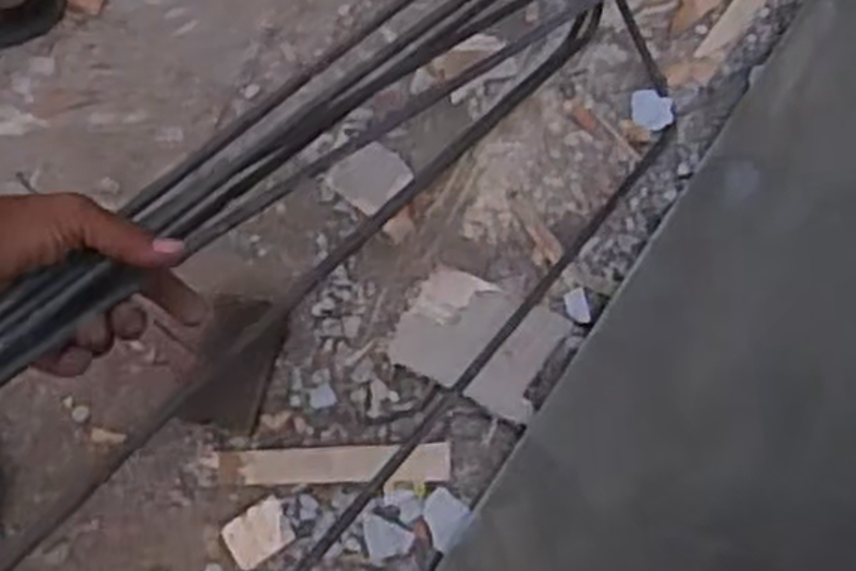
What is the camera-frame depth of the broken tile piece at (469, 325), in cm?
90.2
